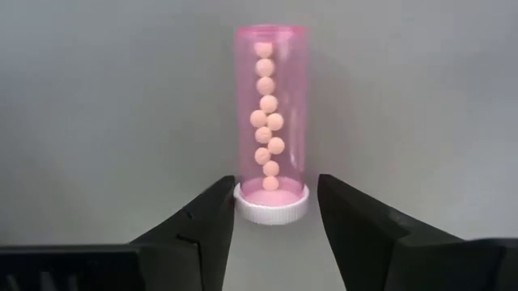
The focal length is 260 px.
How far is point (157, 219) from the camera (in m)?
0.111
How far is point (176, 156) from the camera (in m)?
0.104
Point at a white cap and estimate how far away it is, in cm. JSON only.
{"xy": [269, 215], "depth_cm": 9.2}
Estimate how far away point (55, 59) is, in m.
0.089
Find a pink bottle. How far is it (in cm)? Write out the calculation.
Position in the image: (270, 52)
Endpoints: (270, 25), (271, 224)
Apparent size = sqrt((271 - 270)^2 + (224 - 25)^2) = 199 px
True size: about 6.9 cm
Depth = focal length * true size / apparent size = 260 * 6.9 / 199 = 9.0 cm
